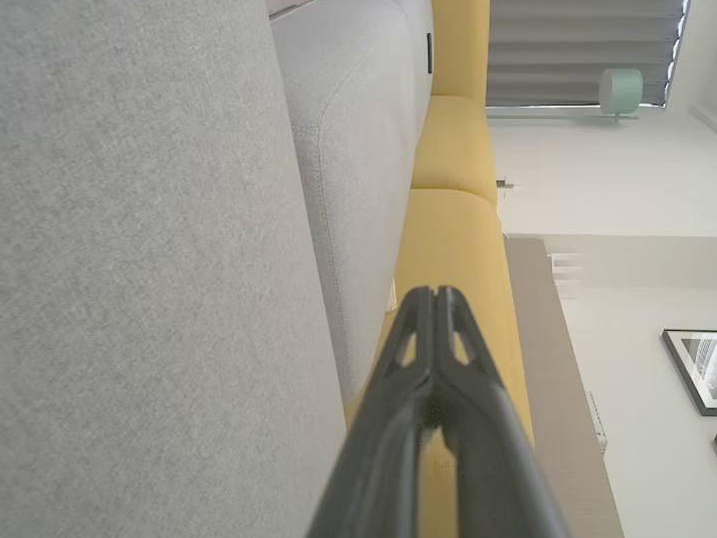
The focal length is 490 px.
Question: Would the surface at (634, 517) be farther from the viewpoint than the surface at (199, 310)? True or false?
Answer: True.

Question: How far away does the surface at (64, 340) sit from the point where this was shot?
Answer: 0.170m.

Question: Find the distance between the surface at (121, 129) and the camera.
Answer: 0.191m.

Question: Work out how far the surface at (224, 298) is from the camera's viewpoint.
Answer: 0.270m.

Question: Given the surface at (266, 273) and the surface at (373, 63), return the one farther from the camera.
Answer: The surface at (373, 63).

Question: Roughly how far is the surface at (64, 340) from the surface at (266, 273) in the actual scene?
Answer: 0.160m.

